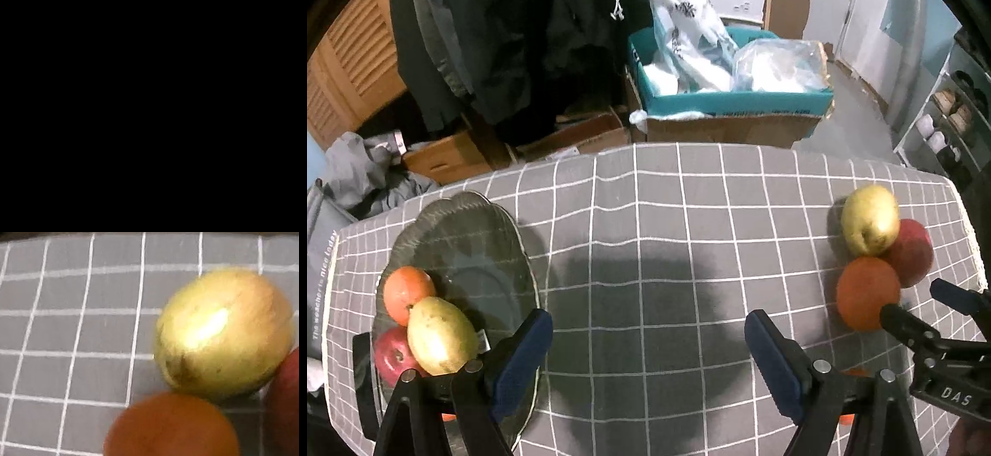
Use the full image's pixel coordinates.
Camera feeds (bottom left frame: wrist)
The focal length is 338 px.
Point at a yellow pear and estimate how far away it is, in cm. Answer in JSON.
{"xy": [224, 333], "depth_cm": 14.7}
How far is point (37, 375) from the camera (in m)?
0.210
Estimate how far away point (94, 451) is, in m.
0.194
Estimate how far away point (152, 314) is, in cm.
22.1
